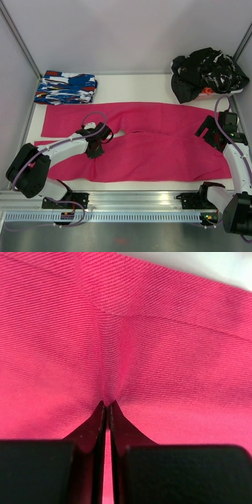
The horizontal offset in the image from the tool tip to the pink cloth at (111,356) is 0.3cm to the right.
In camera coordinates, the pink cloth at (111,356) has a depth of 12.9cm.
